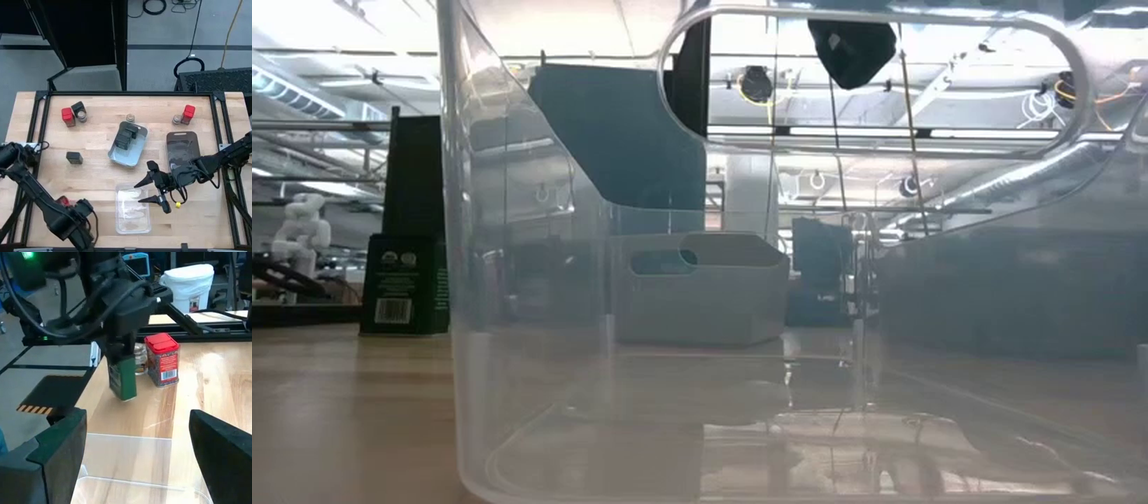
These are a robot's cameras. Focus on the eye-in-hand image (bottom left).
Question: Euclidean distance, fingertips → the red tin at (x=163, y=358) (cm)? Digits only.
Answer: 30

